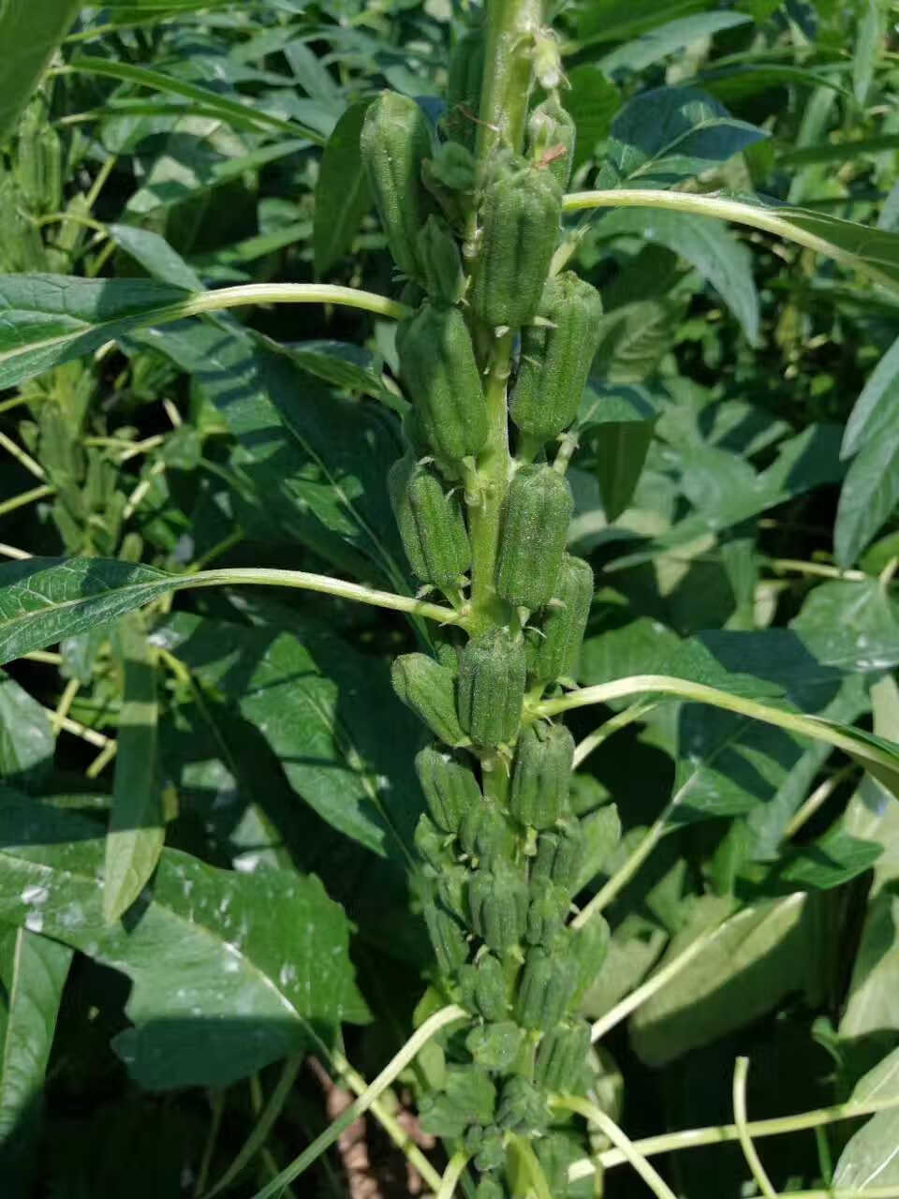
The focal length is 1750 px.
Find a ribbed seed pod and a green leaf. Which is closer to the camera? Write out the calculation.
Ribbed seed pod: at (398, 170), depth ≈ 24.5 cm
Green leaf: at (135, 779), depth ≈ 34.4 cm
Comparison: 24.5 < 34.4
Answer: ribbed seed pod
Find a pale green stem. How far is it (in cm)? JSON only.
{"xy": [324, 587], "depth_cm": 27.6}
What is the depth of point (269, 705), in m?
0.36
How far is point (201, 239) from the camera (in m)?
0.46
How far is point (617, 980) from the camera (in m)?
0.40
